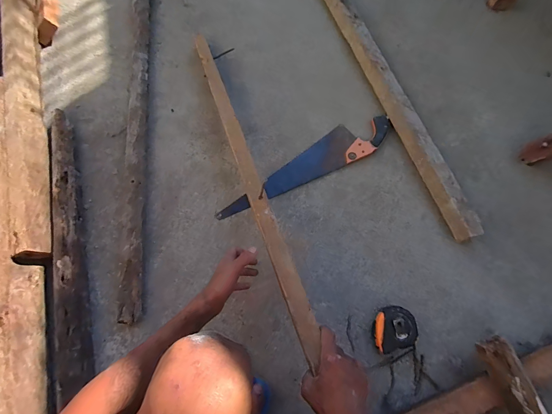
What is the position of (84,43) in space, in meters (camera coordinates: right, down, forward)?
(-0.587, -0.503, 0.887)

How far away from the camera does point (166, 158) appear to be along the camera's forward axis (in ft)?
2.431

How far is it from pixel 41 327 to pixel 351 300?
645 mm

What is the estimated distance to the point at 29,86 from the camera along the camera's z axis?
723mm

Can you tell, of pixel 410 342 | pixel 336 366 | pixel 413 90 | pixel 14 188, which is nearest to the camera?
pixel 336 366

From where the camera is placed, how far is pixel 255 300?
62.6 cm

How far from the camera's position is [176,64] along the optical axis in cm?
86.3

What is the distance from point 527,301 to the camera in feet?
2.054

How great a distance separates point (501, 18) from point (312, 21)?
23.53 inches

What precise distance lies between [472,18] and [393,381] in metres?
1.072

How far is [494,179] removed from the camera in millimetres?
718

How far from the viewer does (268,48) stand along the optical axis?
2.903 feet

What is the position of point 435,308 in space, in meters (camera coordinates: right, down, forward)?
(0.343, 0.218, 0.621)

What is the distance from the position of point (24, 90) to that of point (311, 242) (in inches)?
31.40

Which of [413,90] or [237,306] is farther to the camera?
[413,90]

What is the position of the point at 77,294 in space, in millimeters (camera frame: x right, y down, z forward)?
(-412, 182, 599)

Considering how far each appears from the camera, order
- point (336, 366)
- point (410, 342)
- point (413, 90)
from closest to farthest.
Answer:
point (336, 366) < point (410, 342) < point (413, 90)

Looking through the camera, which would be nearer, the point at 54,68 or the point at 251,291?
the point at 251,291

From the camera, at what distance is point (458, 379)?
573 millimetres

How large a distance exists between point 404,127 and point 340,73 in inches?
9.44

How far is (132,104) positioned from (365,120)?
2.019 feet

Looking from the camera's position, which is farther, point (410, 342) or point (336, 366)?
point (410, 342)

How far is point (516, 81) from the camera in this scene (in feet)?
2.756
